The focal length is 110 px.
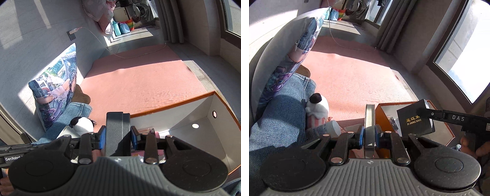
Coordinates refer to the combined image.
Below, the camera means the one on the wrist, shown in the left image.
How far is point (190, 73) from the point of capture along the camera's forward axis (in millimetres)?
509

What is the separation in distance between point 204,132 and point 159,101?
0.735 ft

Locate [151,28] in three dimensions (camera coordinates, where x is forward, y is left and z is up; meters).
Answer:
(1.952, -0.652, 1.432)

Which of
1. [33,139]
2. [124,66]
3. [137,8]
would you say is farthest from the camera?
[137,8]

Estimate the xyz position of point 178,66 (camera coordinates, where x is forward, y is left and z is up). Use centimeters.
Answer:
(59.0, -33.8, 18.5)

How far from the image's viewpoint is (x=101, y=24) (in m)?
1.328

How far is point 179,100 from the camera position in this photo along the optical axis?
0.407 metres

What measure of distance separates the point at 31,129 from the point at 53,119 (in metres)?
0.137

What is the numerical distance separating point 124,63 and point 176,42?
0.580 metres

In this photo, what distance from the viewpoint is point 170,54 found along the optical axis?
74.4 cm

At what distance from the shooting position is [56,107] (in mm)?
383

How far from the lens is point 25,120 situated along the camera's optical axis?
0.356 metres

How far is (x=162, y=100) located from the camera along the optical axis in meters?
0.442

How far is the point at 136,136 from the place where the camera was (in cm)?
10.0

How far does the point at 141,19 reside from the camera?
232.0 centimetres

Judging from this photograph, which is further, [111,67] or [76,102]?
[111,67]

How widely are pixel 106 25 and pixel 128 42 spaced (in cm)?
39.8

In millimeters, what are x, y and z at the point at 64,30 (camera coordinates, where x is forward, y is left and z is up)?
(676, 427, 521)

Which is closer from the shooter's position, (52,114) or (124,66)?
(52,114)

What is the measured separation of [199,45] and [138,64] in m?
0.571

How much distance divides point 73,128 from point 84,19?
119.3 cm

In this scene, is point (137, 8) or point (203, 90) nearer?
point (203, 90)

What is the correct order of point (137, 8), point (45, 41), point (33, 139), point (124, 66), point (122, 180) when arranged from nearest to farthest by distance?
point (122, 180)
point (33, 139)
point (45, 41)
point (124, 66)
point (137, 8)
